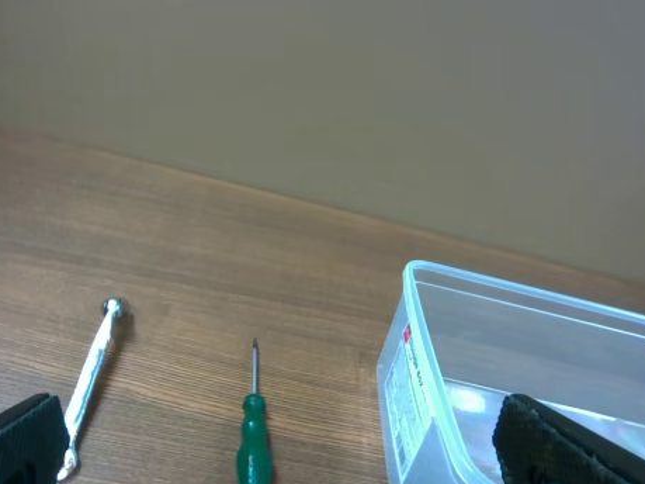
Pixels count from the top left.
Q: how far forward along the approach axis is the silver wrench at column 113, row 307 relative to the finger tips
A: In the pointing direction, the distance still to close between the jaws and the silver wrench at column 113, row 307 is 8.3 inches.
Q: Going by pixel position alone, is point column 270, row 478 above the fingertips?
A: No.
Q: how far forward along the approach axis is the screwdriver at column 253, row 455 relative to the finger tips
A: In the pointing direction, the distance still to close between the jaws and the screwdriver at column 253, row 455 is 4.5 inches.
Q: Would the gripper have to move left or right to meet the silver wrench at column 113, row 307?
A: To bring the tool in line with the silver wrench at column 113, row 307, nudge it left.
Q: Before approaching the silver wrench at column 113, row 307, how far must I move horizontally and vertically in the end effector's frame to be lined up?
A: The sideways and vertical offset from the gripper's axis to the silver wrench at column 113, row 307 is 5.0 inches left and 4.3 inches down.
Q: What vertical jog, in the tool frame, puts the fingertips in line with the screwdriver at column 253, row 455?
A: For the arm to point straight at the screwdriver at column 253, row 455, its up/down shift in the gripper frame is 5.8 inches down.
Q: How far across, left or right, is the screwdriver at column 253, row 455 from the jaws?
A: The TCP must translate sideways to align with the screwdriver at column 253, row 455, by 0.7 inches left.
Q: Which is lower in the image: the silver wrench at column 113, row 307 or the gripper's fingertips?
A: In the image, the gripper's fingertips appear lower than the silver wrench at column 113, row 307.
